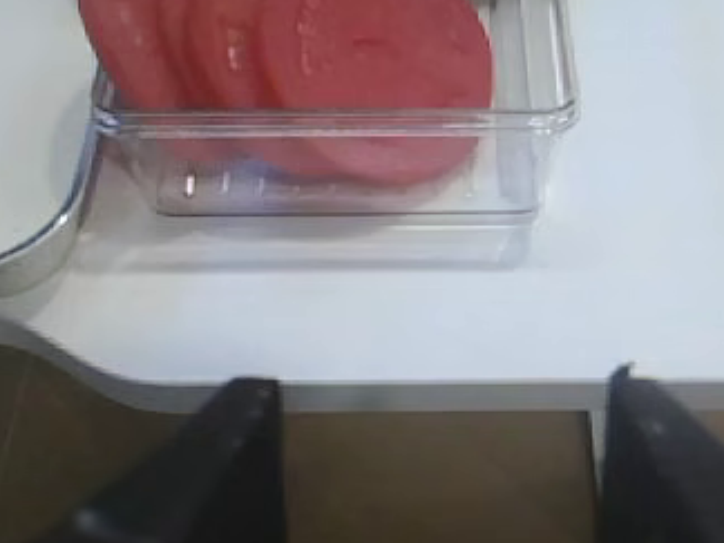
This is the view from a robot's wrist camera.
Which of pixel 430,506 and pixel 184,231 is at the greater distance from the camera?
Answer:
pixel 430,506
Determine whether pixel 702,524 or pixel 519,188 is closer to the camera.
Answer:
pixel 702,524
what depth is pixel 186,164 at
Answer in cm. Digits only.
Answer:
32.6
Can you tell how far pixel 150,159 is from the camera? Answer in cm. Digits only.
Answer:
32.3
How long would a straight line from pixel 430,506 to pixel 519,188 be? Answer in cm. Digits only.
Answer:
91.5
